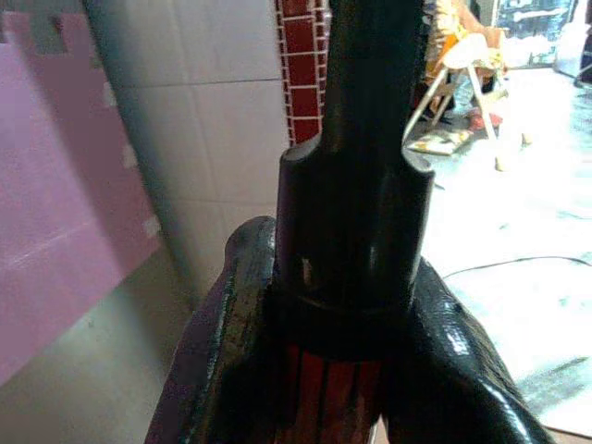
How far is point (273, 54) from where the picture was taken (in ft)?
2.005

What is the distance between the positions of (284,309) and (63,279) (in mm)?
595

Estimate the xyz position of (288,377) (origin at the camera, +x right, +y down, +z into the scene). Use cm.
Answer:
(-0.2, 2.7, 6.5)

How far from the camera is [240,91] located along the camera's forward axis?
0.662 meters

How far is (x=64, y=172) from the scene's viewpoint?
1.784 feet

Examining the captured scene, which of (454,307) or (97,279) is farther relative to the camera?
(97,279)

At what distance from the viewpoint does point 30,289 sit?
0.500 metres

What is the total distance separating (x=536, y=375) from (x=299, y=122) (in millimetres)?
829

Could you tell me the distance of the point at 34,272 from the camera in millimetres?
504

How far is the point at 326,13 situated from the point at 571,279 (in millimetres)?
1129

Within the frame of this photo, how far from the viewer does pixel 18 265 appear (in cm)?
48.5

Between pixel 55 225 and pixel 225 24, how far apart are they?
15.97 inches

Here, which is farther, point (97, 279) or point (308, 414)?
point (97, 279)

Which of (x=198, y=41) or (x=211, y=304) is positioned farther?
(x=198, y=41)

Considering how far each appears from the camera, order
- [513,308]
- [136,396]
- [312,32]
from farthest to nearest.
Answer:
[513,308]
[136,396]
[312,32]

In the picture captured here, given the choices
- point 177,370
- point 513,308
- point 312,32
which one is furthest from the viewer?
point 513,308

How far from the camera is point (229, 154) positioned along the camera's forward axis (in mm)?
735

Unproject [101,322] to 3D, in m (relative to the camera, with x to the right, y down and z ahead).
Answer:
(-0.321, 0.168, 0.616)

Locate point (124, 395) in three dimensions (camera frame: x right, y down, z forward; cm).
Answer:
(-31.2, 31.7, 67.8)

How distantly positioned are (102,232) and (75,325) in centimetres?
14.6

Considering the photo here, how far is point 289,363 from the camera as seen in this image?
0.209 feet

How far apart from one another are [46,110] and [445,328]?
24.09 inches

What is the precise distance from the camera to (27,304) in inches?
19.56
